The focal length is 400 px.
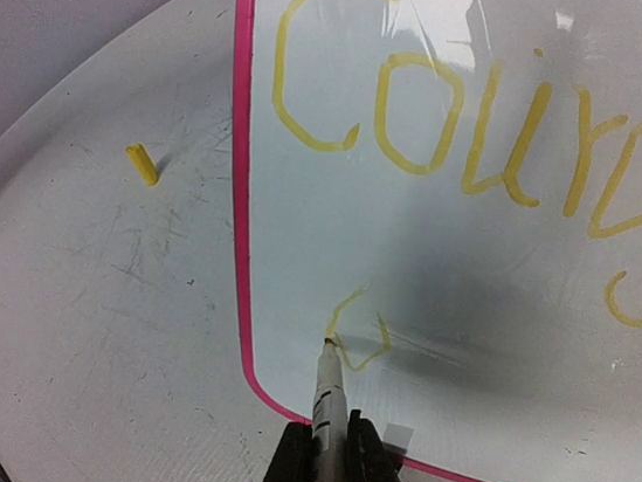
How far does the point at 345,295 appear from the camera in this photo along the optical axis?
13.3 centimetres

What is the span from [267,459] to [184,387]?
0.07 metres

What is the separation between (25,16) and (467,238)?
2.022 feet

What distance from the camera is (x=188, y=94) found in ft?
1.27

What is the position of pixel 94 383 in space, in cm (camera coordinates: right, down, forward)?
(-15.1, 9.5, 22.9)

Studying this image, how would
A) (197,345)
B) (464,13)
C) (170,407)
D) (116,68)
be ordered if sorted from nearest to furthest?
(464,13)
(170,407)
(197,345)
(116,68)

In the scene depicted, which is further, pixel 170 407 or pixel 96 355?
pixel 96 355

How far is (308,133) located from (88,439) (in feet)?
0.77

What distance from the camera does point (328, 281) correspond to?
0.437 feet

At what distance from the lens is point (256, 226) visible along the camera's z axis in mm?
134

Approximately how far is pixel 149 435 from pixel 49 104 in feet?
1.52

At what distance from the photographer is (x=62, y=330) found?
25.2 cm

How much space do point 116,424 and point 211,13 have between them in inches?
20.74

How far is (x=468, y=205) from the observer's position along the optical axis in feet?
0.32

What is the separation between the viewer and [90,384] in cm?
22.8

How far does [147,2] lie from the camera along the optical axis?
55.5 cm

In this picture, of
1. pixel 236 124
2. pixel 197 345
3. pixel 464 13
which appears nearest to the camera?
pixel 464 13

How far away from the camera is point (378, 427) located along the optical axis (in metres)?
0.17

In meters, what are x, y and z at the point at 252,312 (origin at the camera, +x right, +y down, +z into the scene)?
(-0.028, 0.029, 0.159)

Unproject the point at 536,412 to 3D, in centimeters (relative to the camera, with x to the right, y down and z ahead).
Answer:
(8.0, 6.5, 12.7)

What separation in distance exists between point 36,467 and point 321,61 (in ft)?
0.97

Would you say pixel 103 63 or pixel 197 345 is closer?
pixel 197 345

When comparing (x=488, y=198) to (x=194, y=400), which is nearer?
(x=488, y=198)
